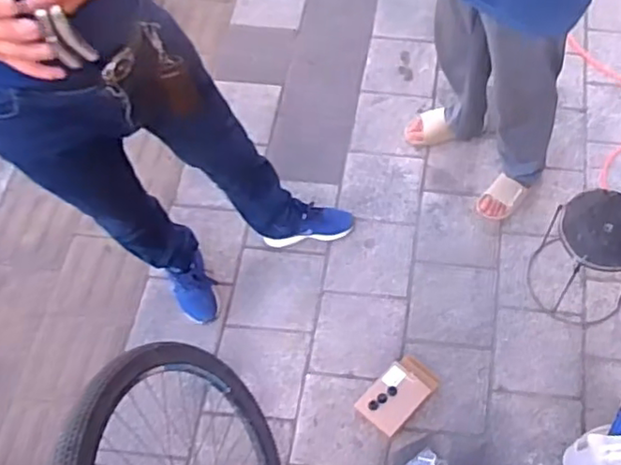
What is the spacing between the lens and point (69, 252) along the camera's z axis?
1.94 meters

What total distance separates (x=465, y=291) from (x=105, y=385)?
0.98 m

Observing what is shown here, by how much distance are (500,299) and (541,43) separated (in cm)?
67.6

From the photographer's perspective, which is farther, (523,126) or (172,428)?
(523,126)

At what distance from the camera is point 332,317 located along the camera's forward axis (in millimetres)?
1715

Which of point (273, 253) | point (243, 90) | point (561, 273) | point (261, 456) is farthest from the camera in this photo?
point (243, 90)

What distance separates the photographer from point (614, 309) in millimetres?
1564

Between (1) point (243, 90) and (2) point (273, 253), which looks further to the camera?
(1) point (243, 90)

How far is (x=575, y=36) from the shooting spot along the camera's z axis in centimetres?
208.8

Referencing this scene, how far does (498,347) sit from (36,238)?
4.436 feet

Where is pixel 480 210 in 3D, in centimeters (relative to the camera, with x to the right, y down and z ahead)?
(51.0, -6.7, 179.9)

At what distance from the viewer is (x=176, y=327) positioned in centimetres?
176.7

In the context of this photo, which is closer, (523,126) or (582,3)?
(582,3)

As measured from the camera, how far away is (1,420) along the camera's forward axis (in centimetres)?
165.8

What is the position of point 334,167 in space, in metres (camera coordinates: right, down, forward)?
(0.090, -0.189, 1.969)

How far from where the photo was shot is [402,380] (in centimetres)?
151.6

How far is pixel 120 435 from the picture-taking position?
1.17m

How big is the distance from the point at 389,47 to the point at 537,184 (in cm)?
74.5

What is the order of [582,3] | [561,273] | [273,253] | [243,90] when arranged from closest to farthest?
[582,3], [561,273], [273,253], [243,90]

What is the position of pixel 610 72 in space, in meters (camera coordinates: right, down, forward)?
(1.007, -0.538, 2.002)

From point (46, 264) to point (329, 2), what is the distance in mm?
1277

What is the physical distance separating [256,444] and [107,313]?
2.023 feet

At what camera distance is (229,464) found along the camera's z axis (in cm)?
131.5
